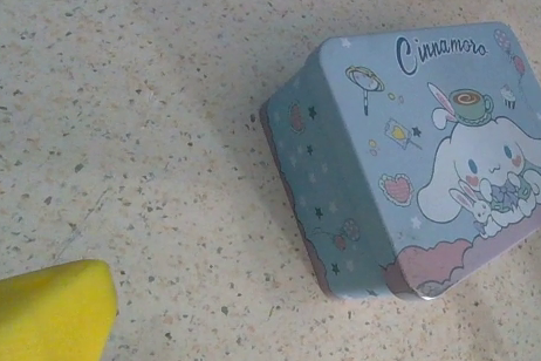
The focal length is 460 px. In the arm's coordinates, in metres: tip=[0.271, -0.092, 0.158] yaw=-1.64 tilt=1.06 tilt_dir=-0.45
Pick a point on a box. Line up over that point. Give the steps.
Box: at (420, 151)
Where the gripper would land: (159, 319)
Gap right in the image ≈ 0.094 m
Gap up in the image ≈ 0.078 m
Image right, in the arm's axes = (cos(yaw), sin(yaw)) = (cos(-1.64), sin(-1.64)) = (-0.069, -0.998)
Image up, in the arm's axes = (-sin(yaw), cos(yaw)) = (0.998, -0.069)
Move = gap right * image right + gap up * image up = 0.094 * (-0.069, -0.998) + 0.078 * (0.998, -0.069) = (0.071, -0.099) m
New position = tip + move = (0.271, -0.092) + (0.071, -0.099) = (0.342, -0.191) m
Distance to move = sqrt(0.071^2 + (-0.099)^2) = 0.122 m
Lined up to begin with (within 0.02 m)? 0.122 >= 0.02, so no
